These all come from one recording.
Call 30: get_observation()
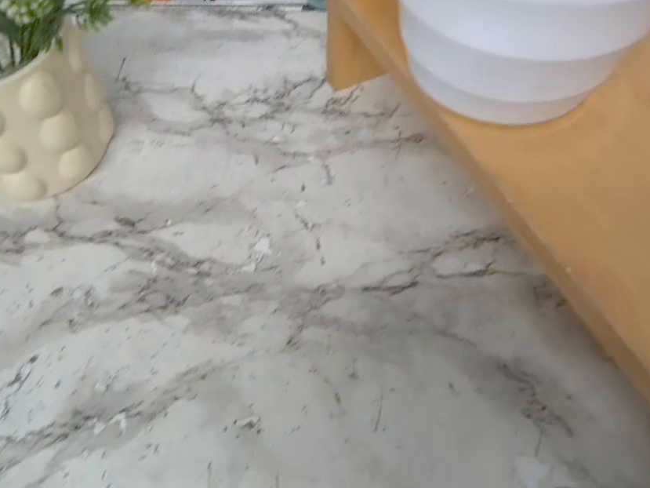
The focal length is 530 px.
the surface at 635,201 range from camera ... 225 millimetres.
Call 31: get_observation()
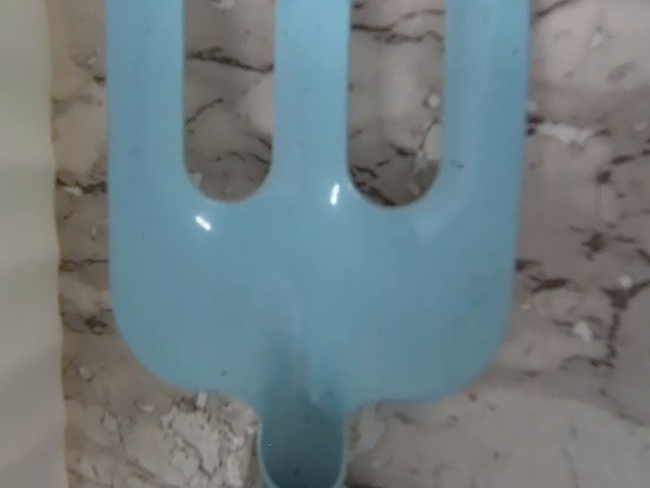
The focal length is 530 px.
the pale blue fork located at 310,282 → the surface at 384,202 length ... 18 millimetres.
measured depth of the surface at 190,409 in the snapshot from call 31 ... 103 millimetres.
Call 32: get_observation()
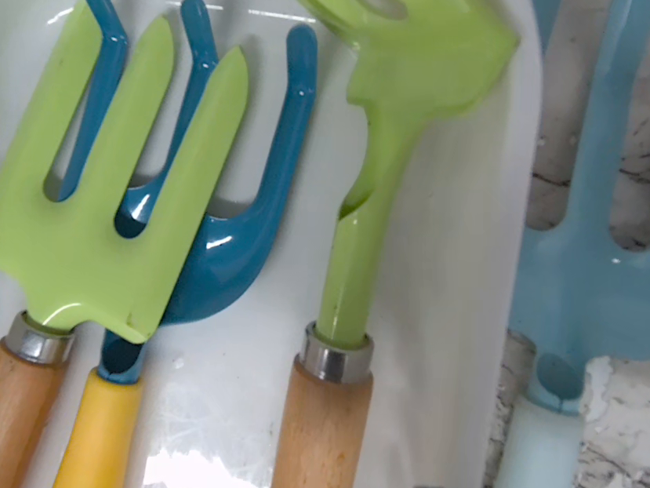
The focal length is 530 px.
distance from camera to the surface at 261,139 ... 163 millimetres.
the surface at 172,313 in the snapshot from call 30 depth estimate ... 276 millimetres.
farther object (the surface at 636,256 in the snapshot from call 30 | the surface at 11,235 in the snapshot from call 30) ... The surface at 11,235 in the snapshot from call 30.
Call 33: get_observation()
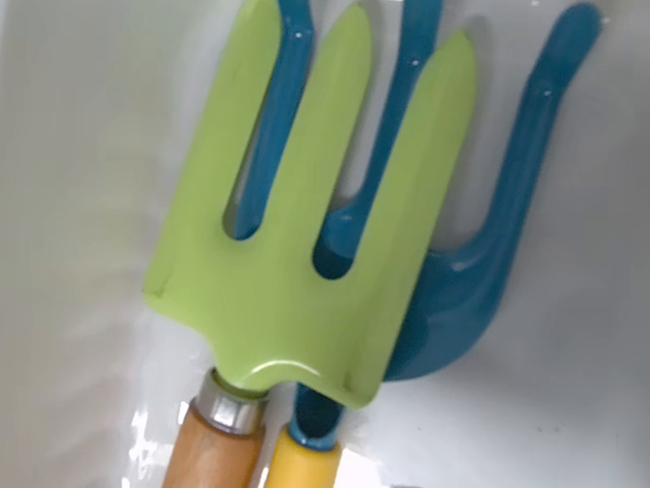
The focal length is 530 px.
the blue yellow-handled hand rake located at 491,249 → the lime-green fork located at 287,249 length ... 50 millimetres.
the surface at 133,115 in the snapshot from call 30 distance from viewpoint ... 352 millimetres.
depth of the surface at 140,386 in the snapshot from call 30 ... 255 millimetres.
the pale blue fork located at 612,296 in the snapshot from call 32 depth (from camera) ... 157 millimetres.
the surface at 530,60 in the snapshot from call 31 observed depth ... 83 millimetres.
